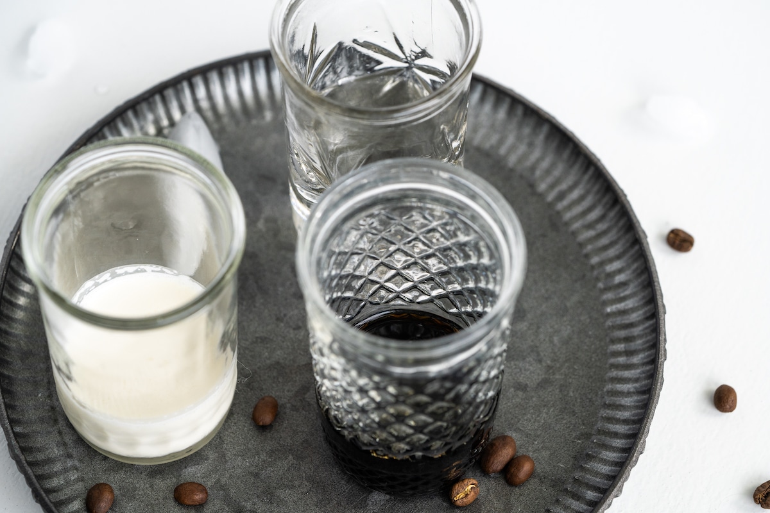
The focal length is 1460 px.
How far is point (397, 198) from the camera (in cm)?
48.7
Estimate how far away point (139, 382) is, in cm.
48.3
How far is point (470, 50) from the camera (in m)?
0.51
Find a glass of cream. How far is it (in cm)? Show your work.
Position in the image: (138, 294)
Edge pixels: (124, 140), (154, 463)
Size in pixels = √((154 − 124)² + (463 − 140)²) = 324 px
True size ≈ 11.0 cm
Depth = focal length × true size ÷ size in pixels = 1460 × 11.0 ÷ 324 = 49.6 cm
